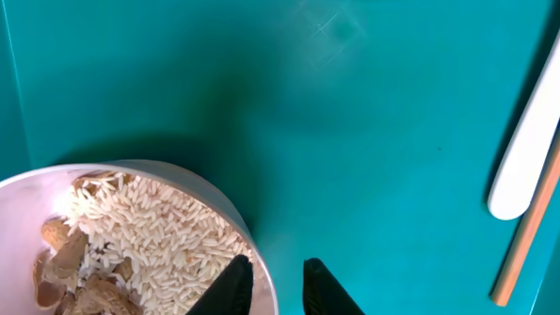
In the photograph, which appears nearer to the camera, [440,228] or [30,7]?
[30,7]

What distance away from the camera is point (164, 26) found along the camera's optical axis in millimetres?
127

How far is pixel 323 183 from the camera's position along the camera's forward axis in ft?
0.491

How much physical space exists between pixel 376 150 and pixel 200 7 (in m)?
0.101

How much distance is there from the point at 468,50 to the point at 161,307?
177 mm

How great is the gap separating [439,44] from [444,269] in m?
0.119

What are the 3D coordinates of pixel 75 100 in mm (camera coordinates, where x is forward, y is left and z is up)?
(131, 88, 25)

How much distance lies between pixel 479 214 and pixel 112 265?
18.1 cm

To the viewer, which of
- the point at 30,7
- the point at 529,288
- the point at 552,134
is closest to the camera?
the point at 30,7

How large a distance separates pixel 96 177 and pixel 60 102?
36mm

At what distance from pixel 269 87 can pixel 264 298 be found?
8.7 cm

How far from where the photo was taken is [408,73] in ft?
0.456

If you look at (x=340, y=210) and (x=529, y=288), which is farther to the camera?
(x=529, y=288)

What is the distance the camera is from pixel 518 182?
0.150 meters

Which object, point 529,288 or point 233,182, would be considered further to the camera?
point 529,288

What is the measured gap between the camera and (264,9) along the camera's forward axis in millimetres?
128

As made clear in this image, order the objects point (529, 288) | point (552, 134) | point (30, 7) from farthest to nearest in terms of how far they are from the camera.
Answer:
point (529, 288) → point (552, 134) → point (30, 7)

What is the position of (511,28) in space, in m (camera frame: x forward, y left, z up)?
(0.137, -0.103, 0.058)

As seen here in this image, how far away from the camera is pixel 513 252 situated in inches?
6.53

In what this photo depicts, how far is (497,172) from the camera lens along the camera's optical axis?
0.494ft

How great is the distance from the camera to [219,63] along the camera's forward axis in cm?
13.2

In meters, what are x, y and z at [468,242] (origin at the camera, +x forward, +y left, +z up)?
(0.165, -0.102, -0.046)

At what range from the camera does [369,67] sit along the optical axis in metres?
0.137
